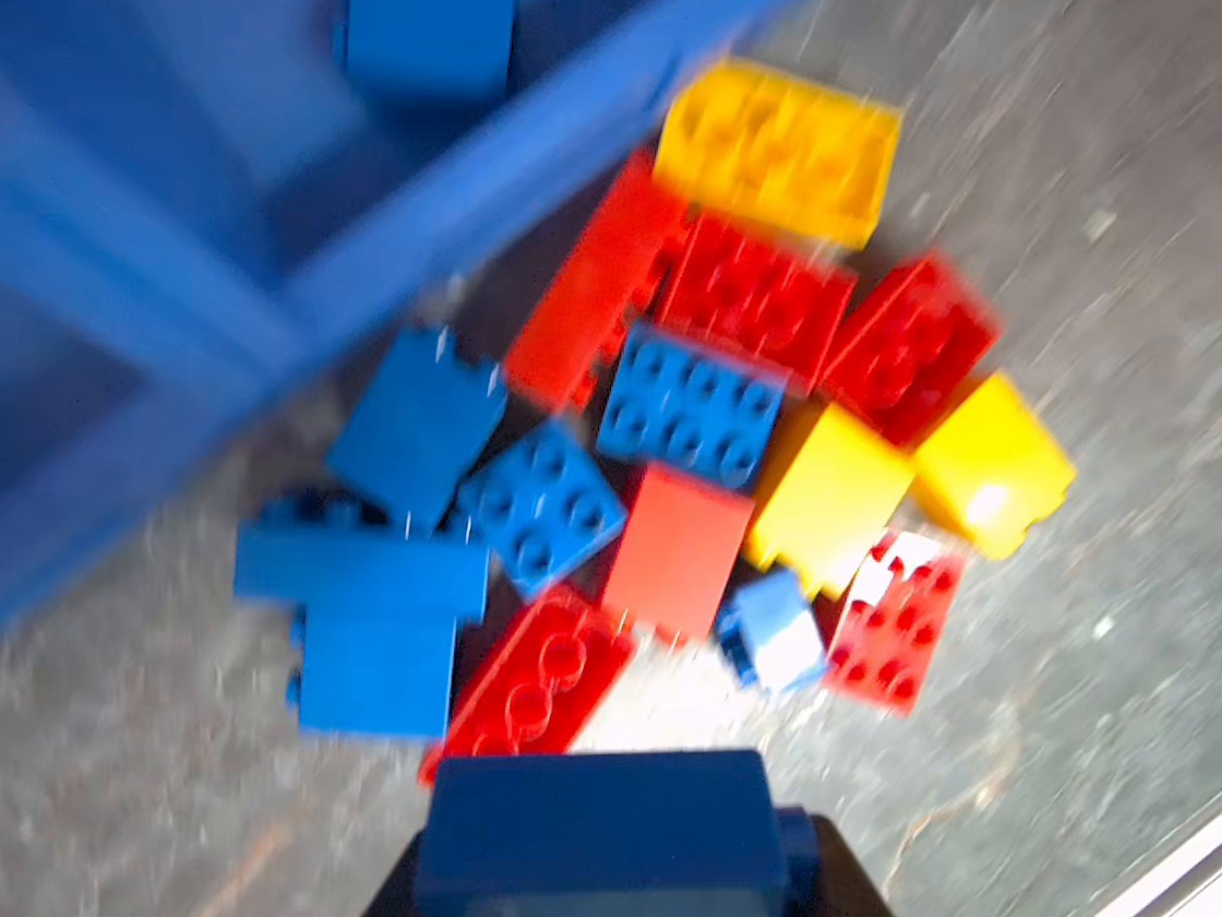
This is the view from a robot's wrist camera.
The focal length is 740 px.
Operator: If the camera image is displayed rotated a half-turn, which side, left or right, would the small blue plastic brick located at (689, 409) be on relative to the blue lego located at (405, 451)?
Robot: left
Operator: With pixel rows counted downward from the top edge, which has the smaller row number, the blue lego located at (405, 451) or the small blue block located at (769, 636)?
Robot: the blue lego
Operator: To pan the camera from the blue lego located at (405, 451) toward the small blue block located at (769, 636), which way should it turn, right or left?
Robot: right
